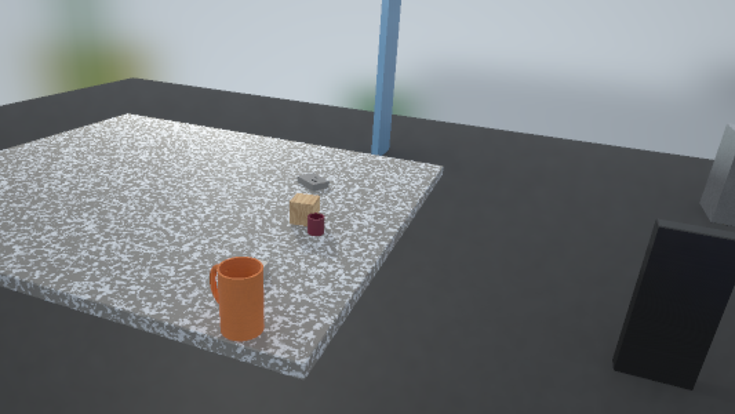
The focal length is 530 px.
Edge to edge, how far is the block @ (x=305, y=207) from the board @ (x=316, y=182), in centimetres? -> 14.2
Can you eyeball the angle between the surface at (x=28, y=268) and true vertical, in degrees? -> 90
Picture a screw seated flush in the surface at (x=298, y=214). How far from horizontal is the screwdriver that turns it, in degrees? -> 0
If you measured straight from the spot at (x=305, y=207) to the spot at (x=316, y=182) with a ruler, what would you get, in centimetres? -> 21.5
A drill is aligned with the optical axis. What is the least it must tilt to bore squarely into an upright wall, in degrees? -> 24
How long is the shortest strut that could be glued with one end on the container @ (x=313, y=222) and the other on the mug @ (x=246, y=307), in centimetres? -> 29.3
